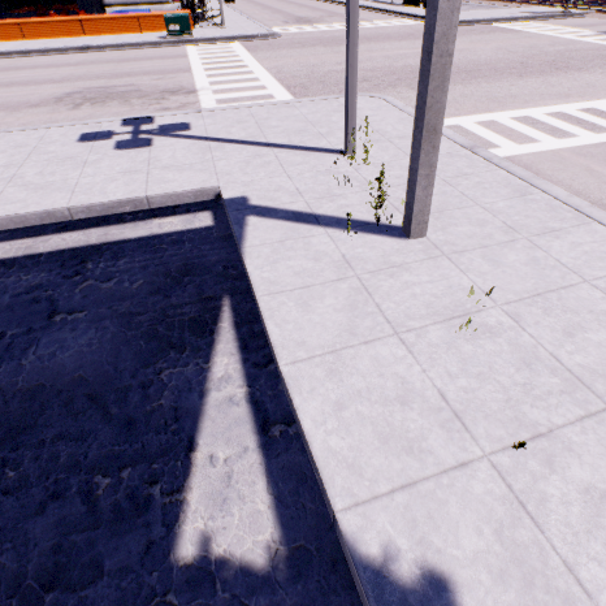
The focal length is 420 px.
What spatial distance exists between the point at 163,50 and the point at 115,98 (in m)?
10.4

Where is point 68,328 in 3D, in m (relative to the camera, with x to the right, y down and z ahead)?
(-3.10, 0.33, 5.68)

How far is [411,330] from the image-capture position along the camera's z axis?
14.1ft

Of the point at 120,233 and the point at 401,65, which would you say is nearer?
the point at 120,233

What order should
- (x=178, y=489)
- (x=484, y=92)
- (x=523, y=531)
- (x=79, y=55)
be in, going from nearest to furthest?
1. (x=523, y=531)
2. (x=178, y=489)
3. (x=484, y=92)
4. (x=79, y=55)

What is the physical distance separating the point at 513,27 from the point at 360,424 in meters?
29.8

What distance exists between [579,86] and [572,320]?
41.7 ft

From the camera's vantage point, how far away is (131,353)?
532 cm

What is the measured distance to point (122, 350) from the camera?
536 centimetres

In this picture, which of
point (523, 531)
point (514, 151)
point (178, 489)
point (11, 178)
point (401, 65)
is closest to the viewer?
point (523, 531)

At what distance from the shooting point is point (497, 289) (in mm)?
4756

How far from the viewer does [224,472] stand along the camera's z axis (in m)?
4.16

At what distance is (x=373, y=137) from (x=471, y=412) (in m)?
7.24

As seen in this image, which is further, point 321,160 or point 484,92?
point 484,92

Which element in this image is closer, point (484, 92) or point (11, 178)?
point (11, 178)

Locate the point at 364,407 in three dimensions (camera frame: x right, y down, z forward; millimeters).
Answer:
(544, 902, 3621)

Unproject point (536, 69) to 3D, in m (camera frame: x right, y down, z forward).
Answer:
(8.79, -8.79, 15.00)

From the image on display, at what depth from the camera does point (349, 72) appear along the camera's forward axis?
289 inches

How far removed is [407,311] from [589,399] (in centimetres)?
183

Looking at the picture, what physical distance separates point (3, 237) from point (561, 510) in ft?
28.3

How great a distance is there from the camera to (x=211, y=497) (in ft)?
13.1

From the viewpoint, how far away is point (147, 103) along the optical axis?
1324 centimetres

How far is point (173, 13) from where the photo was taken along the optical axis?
916 inches
